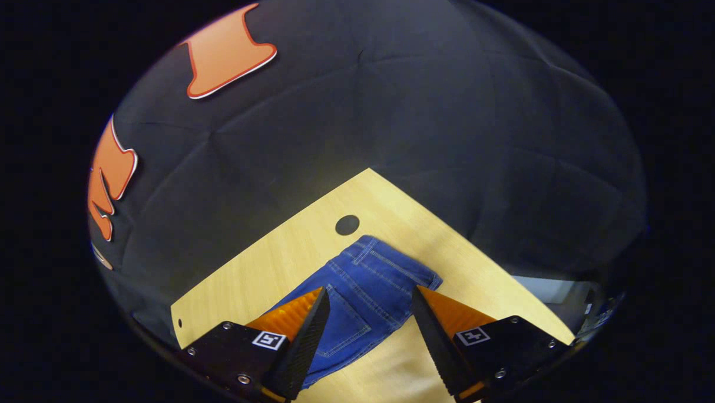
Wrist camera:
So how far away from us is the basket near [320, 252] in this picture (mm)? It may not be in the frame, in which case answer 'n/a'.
n/a

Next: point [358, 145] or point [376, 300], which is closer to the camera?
Point [376, 300].

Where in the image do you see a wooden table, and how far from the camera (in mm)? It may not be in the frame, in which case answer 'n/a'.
[280, 253], 407 millimetres

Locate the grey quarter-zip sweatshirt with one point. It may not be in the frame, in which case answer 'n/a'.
n/a

